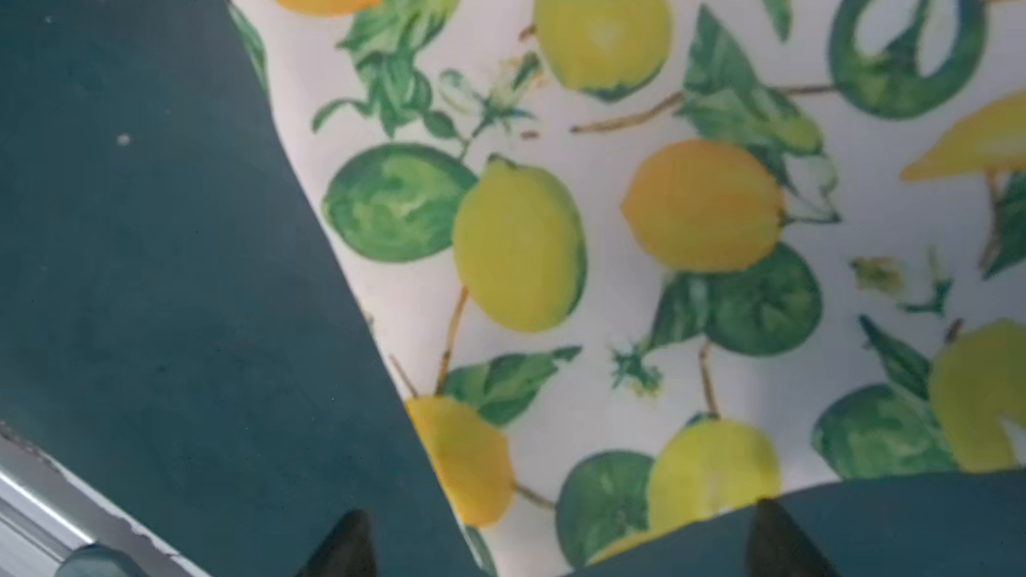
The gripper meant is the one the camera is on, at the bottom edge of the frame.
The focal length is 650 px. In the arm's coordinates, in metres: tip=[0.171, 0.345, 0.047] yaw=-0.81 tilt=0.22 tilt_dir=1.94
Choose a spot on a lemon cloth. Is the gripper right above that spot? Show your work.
Lemon cloth: pixel (855, 25)
Where the gripper would land: (580, 405)
Error right in the picture ~ 0.038 m
Error up in the picture ~ 0.069 m
Picture right, in the arm's axes = (cos(yaw), sin(yaw)) = (cos(-0.81), sin(-0.81)) = (0.689, -0.724)
Picture up, in the arm's axes = (-sin(yaw), cos(yaw)) = (0.724, 0.689)
Move = error right * picture right + error up * picture up = 0.038 * (0.689, -0.724) + 0.069 * (0.724, 0.689) = (0.076, 0.020) m
New position = tip + move = (0.171, 0.345) + (0.076, 0.020) = (0.247, 0.365) m
Distance to move = sqrt(0.076**2 + 0.020**2) = 0.079 m
Lined up (within 0.02 m)? 0.079 >= 0.02, so no
